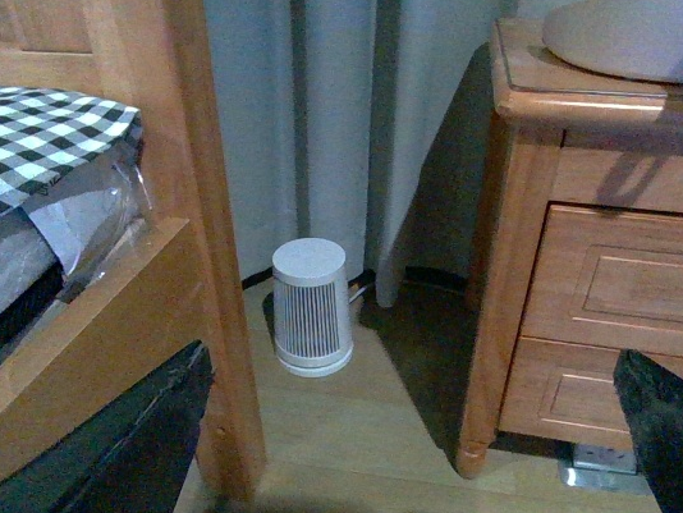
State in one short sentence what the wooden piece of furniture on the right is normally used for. It is normally used for storing things in its drawers.
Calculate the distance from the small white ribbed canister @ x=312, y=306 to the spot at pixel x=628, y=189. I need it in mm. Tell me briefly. Estimated: 492 millimeters.
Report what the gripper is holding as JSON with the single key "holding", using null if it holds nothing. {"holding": null}
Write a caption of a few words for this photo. Bedroom corner with wooden furniture
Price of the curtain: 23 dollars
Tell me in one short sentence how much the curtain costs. The curtain costs 23 dollars.
